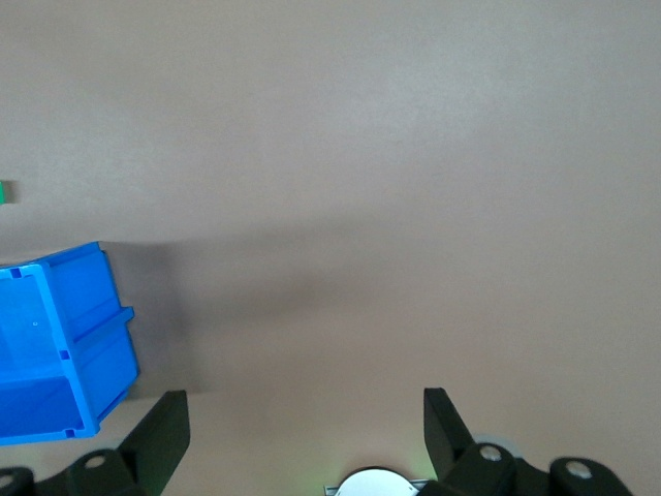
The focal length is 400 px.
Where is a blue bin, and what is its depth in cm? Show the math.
Position in the image: (67, 357)
Edge pixels: (69, 250), (69, 437)
Apparent span = 437 - 250 = 187 px
True span ≈ 25.9 cm
Depth = focal length * true span / apparent span = 400 * 25.9 / 187 = 55.4 cm
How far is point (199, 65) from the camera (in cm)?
56.8
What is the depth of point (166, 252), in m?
0.638
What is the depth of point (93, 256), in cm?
61.2
